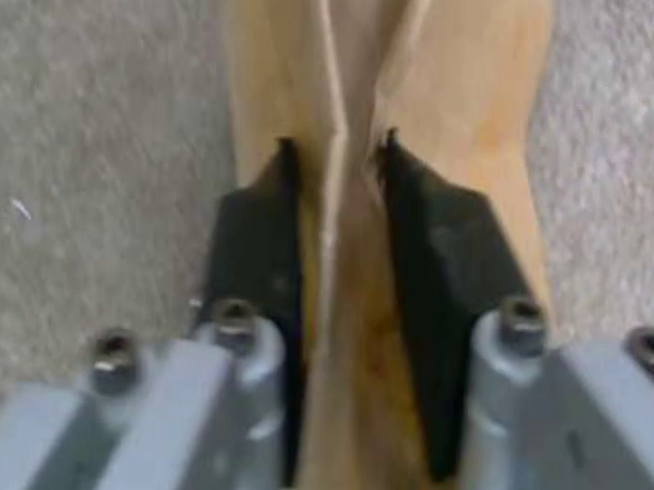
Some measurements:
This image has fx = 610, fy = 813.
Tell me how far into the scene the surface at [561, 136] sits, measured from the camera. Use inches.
7.2 inches
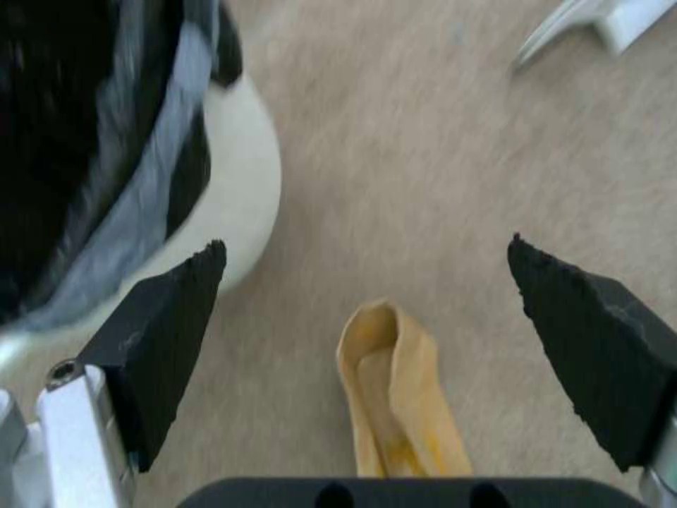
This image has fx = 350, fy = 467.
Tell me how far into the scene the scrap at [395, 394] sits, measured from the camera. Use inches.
12.5 inches
